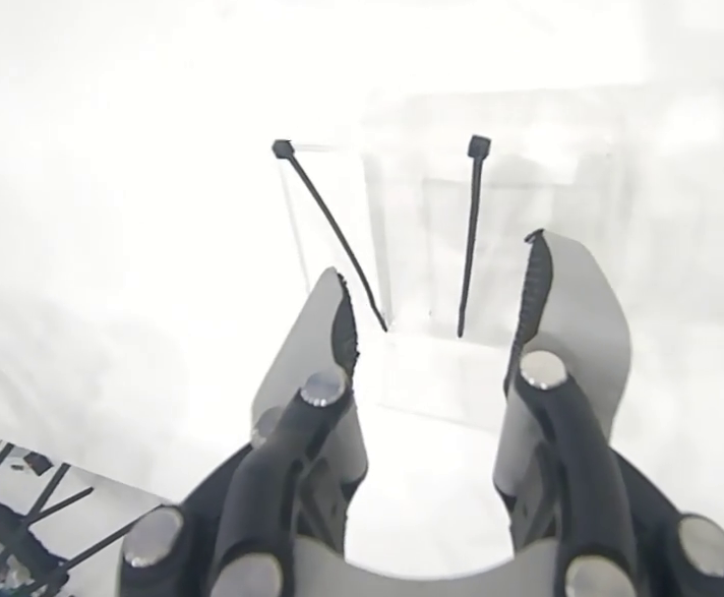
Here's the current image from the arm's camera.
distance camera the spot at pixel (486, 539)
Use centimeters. 23.8 cm
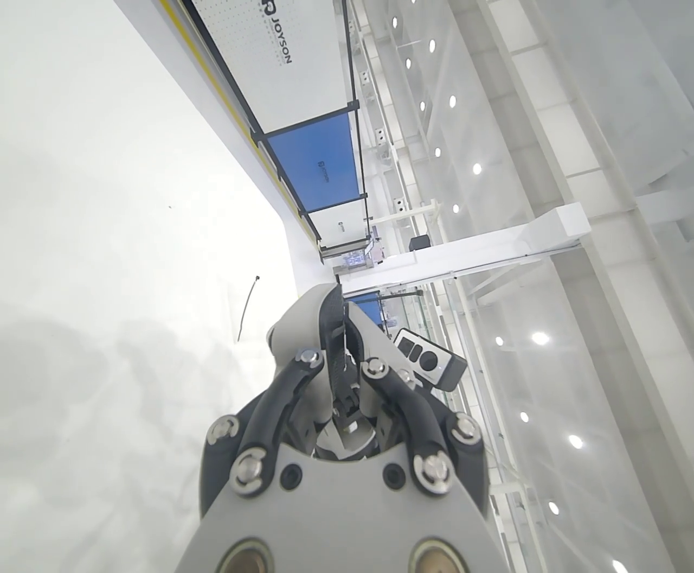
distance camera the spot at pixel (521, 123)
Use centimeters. 282.2 cm
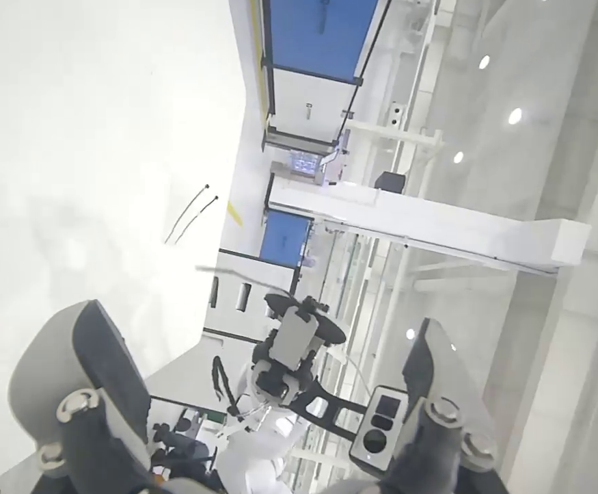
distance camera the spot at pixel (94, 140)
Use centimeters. 25.2 cm
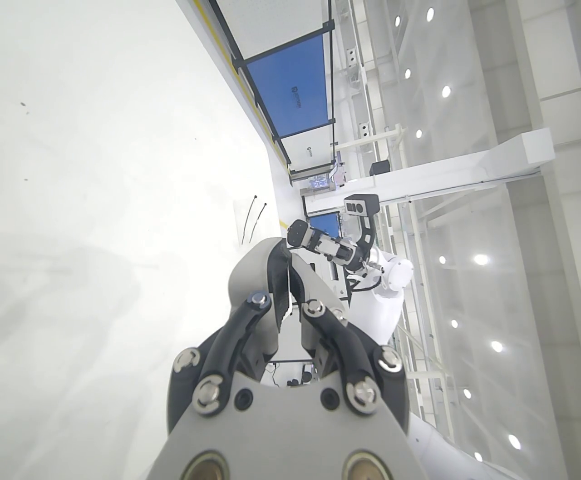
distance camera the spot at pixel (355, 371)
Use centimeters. 6.4 cm
